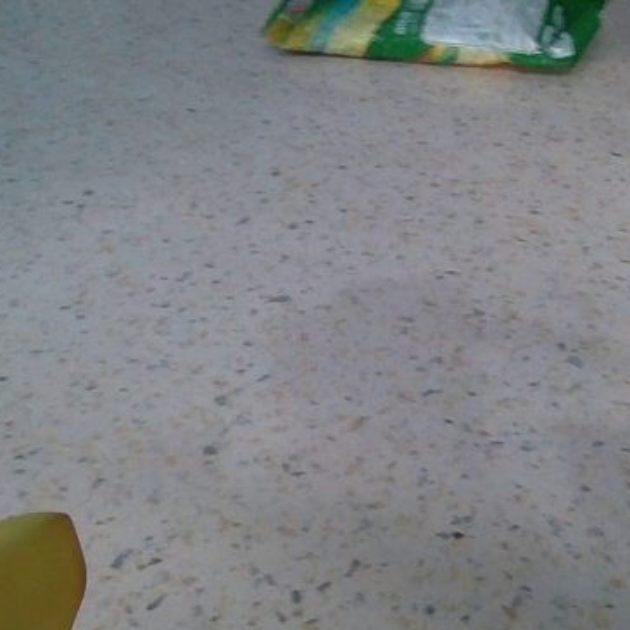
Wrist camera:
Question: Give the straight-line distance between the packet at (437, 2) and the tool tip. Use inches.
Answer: Roughly 12.4 inches.

